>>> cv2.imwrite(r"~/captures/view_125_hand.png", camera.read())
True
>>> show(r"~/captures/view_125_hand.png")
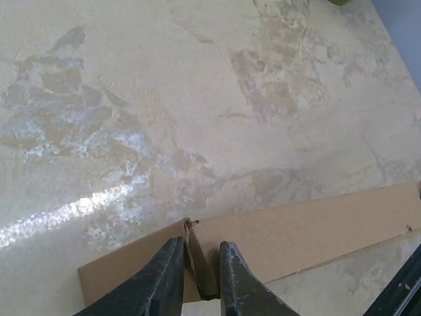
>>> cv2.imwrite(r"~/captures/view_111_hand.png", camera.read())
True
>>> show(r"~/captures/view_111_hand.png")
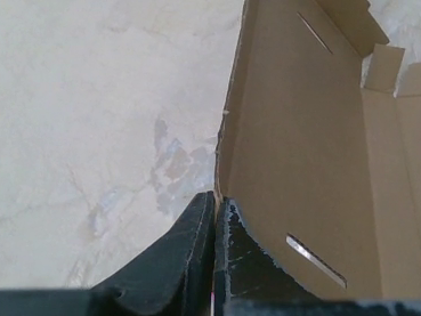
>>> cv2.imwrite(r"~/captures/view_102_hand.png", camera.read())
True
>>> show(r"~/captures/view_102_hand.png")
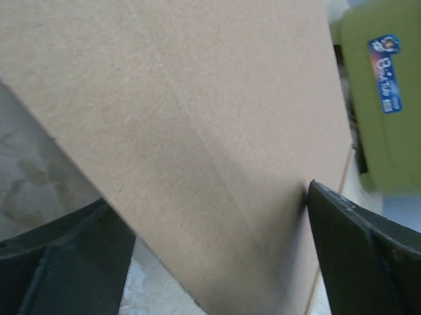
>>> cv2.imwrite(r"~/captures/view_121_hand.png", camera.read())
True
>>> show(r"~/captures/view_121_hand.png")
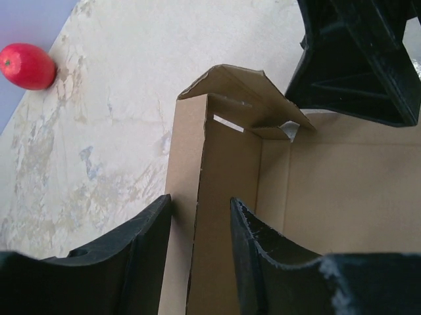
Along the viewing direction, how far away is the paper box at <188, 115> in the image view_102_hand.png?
It's 88 millimeters away.
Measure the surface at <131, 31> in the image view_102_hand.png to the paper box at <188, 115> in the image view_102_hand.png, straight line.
That's roughly 26 millimeters.
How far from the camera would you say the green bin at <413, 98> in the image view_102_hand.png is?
It's roughly 458 millimeters from the lens.
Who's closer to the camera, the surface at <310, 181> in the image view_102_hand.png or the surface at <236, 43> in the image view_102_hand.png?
That would be the surface at <236, 43> in the image view_102_hand.png.
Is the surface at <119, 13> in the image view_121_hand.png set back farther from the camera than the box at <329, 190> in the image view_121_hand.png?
yes
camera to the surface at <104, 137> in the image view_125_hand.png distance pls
Somewhere near 290 millimeters.
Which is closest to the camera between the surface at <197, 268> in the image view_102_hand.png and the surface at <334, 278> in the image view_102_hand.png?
Going with the surface at <197, 268> in the image view_102_hand.png.
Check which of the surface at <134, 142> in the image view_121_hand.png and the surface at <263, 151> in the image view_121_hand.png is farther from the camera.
Probably the surface at <134, 142> in the image view_121_hand.png.
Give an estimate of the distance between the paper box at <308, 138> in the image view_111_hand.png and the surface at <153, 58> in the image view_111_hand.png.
My estimate is 257 millimeters.
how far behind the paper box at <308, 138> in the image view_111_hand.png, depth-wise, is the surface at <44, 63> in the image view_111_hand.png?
The surface at <44, 63> in the image view_111_hand.png sits 255 millimeters further back.
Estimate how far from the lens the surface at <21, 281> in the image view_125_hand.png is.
Estimated at 225 millimeters.
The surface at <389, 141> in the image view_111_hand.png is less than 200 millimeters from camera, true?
no
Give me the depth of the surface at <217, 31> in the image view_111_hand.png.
441 millimeters from the camera.
